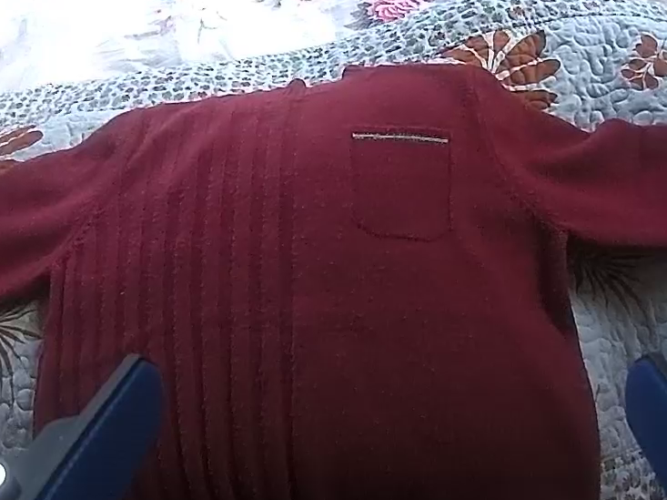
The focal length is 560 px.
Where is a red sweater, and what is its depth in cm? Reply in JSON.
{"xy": [335, 269], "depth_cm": 43.5}
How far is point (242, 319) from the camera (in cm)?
40.8
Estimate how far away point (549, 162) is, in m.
0.54
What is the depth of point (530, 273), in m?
0.48
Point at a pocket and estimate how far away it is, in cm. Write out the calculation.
Pixel: (400, 166)
Edges: (352, 183), (449, 183)
Span in pixels = 449 − 352 = 97 px
Real span ≈ 8.5 cm
Distance = focal length × real span ÷ span in pixels = 560 × 8.5 ÷ 97 = 49.1 cm
